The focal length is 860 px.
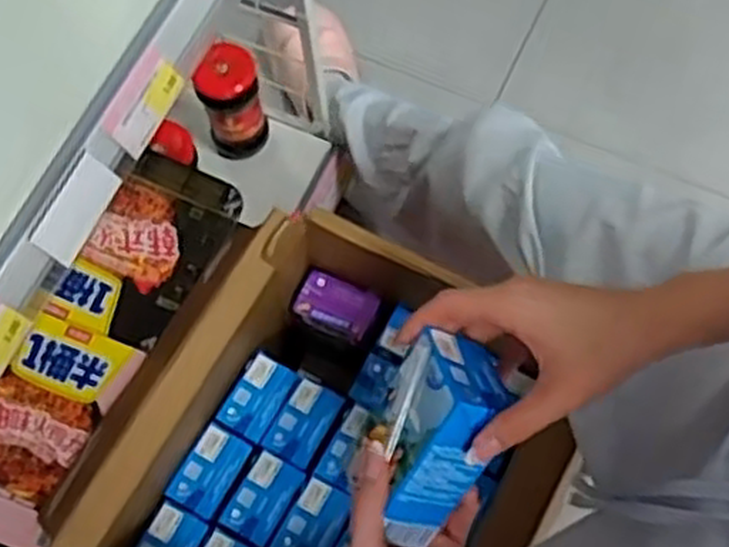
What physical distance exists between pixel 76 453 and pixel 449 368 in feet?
1.214

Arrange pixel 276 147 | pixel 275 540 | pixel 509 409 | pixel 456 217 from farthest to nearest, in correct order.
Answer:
pixel 276 147
pixel 456 217
pixel 275 540
pixel 509 409

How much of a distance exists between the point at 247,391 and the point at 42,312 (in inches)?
7.76

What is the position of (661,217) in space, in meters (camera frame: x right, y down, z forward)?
(0.192, -0.036, 0.550)

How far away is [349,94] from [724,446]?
682 mm

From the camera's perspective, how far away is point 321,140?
99.4 cm

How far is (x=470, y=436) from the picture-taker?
1.437 ft

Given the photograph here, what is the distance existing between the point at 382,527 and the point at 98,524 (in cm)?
23.0

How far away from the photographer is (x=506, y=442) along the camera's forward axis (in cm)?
43.4

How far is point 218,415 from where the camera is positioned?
669mm

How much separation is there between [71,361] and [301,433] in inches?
7.97

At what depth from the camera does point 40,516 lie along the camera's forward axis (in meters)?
0.662

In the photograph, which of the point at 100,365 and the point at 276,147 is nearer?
the point at 100,365

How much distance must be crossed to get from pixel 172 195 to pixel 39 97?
0.139 meters

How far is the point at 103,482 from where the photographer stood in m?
0.598

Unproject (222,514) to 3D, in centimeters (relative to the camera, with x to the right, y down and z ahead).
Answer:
(-10.4, 17.8, 63.9)

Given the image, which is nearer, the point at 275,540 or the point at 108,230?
the point at 275,540

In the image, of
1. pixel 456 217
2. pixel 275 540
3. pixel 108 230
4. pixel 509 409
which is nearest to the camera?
pixel 509 409

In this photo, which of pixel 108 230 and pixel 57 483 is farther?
pixel 108 230

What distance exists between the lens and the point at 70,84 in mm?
725

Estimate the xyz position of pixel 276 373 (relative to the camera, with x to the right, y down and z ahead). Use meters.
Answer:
(-0.069, 0.079, 0.681)

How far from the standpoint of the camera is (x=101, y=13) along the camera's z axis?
73.1 centimetres

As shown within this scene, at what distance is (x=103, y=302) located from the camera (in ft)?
2.415
